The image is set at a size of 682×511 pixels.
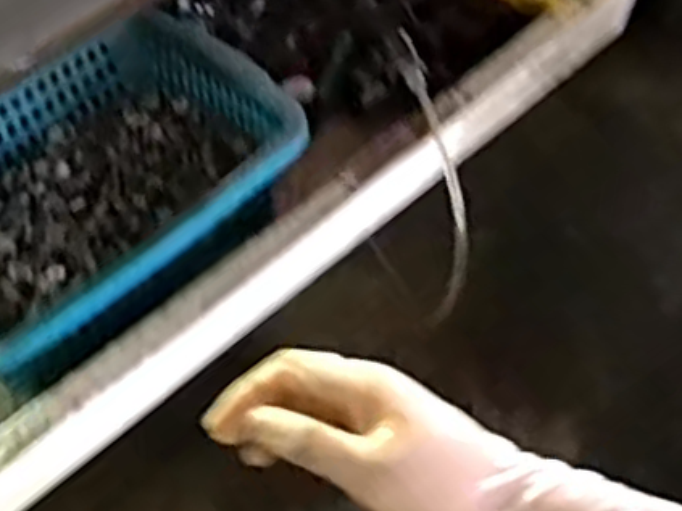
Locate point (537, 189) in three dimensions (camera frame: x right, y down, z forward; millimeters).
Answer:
(354, -119, 1804)

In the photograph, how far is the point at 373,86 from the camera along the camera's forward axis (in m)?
0.94

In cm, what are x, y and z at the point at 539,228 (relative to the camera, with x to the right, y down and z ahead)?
(35.3, -4.9, 178.2)

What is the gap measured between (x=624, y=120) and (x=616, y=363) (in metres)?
0.46

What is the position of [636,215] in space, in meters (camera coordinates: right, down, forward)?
(0.534, -0.073, 1.817)

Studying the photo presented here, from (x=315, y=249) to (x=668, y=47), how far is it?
1.84 m

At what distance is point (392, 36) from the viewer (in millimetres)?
918

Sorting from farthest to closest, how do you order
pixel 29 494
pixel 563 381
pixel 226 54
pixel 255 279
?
pixel 563 381 → pixel 226 54 → pixel 255 279 → pixel 29 494

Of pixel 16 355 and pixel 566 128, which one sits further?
pixel 566 128

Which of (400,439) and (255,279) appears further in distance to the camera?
(255,279)

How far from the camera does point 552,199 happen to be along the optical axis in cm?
180.2

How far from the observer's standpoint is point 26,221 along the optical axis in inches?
33.02

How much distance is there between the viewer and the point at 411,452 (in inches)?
15.57

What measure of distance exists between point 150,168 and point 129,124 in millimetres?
56

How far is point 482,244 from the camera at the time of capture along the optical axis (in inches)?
68.67

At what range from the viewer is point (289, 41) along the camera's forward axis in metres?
1.02

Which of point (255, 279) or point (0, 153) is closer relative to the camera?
point (255, 279)

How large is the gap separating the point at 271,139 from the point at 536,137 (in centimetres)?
109.5

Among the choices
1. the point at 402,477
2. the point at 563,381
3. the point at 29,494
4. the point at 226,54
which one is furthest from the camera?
the point at 563,381

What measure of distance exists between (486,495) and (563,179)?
1.47m

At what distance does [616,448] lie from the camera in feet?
5.56

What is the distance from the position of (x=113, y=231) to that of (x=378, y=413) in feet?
1.60

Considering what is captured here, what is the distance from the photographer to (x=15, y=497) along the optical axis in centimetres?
66.0
